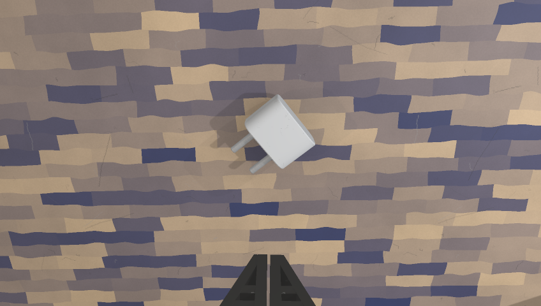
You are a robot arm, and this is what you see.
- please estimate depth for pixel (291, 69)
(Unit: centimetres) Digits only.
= 23.1
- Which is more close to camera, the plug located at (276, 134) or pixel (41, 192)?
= plug located at (276, 134)
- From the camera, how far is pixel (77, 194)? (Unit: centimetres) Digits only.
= 26.1
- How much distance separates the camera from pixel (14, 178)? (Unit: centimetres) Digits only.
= 25.7
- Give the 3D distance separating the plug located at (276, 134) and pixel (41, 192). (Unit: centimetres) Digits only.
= 17.9
